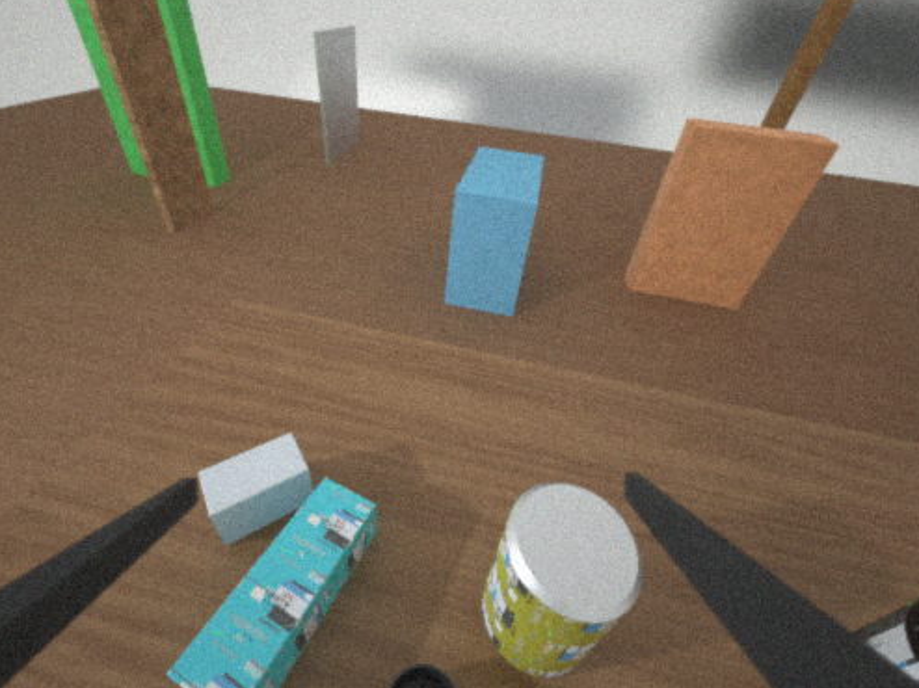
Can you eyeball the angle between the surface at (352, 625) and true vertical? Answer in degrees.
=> Roughly 90°
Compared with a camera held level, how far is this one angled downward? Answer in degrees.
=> Roughly 41°
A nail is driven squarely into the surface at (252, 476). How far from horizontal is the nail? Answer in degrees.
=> Roughly 90°
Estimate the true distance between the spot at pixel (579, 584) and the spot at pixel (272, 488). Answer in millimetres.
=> Roughly 217mm
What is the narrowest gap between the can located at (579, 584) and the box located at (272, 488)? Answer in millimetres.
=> Roughly 149mm
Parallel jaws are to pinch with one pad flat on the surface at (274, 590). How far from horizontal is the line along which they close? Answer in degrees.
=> Roughly 90°
